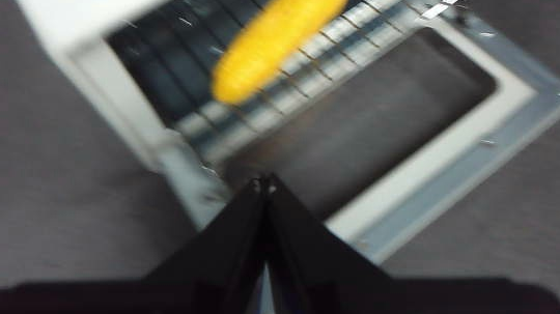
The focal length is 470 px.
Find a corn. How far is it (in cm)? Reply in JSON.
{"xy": [278, 31], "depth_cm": 34.1}
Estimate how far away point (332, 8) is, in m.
0.36
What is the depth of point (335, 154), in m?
0.41
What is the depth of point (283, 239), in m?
0.09
